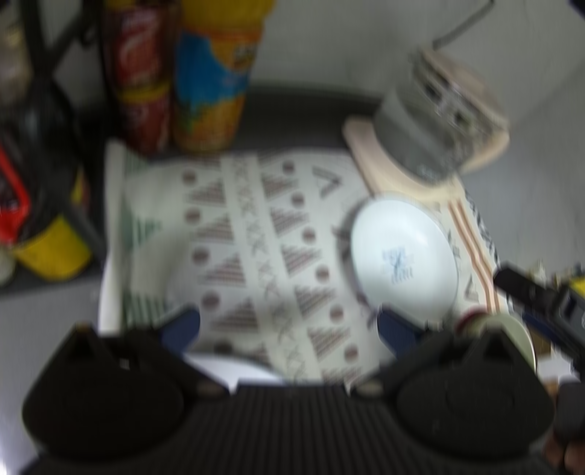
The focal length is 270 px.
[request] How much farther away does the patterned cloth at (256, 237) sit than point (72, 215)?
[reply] roughly 15.7 cm
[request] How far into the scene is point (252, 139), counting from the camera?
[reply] roughly 32.1 cm
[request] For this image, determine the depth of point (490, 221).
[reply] roughly 85.5 cm
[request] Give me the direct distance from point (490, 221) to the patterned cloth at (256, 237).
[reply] roughly 100.3 cm
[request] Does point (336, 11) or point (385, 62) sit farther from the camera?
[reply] point (385, 62)
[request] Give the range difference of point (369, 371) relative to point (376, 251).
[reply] roughly -5.8 cm
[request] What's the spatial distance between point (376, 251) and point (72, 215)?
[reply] roughly 30.2 cm
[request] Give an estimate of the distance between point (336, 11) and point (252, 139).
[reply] roughly 20.1 cm
